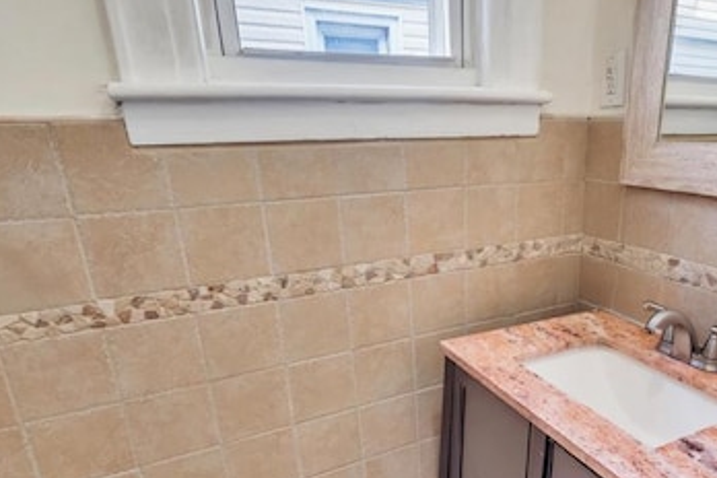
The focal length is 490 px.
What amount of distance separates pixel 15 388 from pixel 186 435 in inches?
11.2

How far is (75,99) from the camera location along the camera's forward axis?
94 centimetres

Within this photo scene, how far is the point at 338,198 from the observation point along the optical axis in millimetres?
1068

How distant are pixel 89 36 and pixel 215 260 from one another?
393 millimetres

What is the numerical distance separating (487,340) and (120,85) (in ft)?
2.69

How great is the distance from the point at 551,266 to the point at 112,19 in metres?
1.03

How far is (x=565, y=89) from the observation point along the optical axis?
118cm

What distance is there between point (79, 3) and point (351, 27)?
1.51ft

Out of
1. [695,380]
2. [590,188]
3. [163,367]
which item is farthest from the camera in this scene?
[590,188]

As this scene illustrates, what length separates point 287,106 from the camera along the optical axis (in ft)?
3.30

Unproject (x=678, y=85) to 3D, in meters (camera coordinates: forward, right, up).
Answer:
(0.99, 0.70, 0.34)

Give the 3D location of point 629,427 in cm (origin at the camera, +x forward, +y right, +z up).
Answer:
(94, 60, -42)

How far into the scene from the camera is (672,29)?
99 centimetres

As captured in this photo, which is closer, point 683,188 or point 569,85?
point 683,188

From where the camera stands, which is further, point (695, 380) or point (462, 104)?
point (462, 104)

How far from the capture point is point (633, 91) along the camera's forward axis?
107 cm

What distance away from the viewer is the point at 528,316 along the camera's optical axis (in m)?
1.26

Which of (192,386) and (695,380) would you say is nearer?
(695,380)

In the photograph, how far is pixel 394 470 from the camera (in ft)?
3.97

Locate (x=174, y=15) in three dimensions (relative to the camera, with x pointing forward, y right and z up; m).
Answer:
(0.95, -0.28, 0.35)

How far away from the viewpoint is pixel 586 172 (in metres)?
1.24

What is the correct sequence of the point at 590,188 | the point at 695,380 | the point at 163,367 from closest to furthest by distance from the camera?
the point at 695,380
the point at 163,367
the point at 590,188

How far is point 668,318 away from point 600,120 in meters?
0.53
